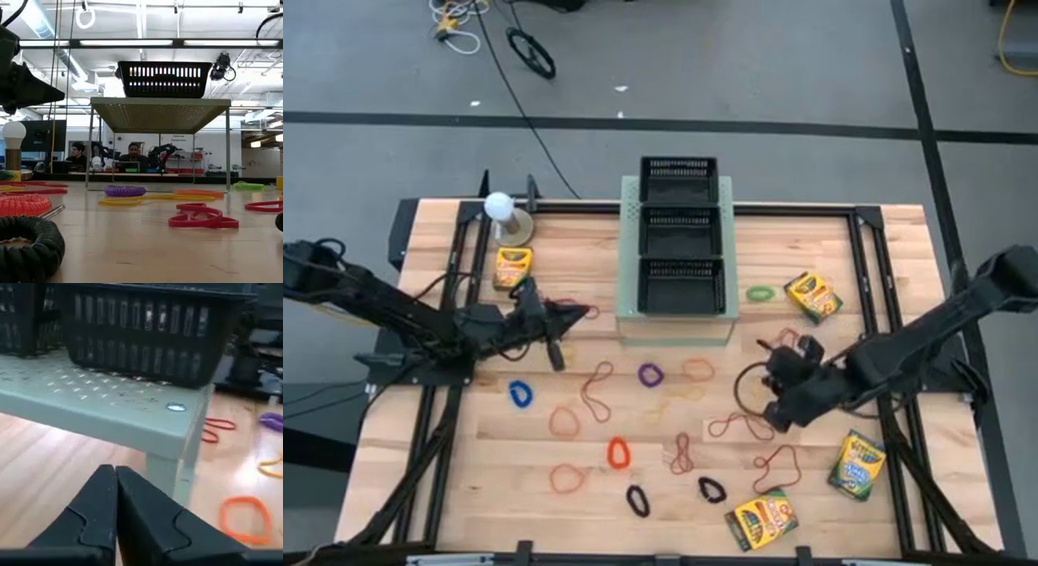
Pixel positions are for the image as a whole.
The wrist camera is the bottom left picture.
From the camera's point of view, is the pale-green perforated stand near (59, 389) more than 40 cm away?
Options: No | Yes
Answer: No
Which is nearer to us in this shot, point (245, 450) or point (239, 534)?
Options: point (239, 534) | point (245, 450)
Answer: point (239, 534)
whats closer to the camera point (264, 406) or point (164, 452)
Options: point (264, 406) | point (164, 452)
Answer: point (164, 452)
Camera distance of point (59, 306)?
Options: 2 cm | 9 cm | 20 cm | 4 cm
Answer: 20 cm
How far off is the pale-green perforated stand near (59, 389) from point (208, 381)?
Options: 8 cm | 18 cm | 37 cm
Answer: 8 cm
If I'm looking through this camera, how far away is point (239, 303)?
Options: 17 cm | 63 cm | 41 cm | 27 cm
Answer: 17 cm
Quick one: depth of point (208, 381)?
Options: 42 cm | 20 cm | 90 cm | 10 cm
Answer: 20 cm
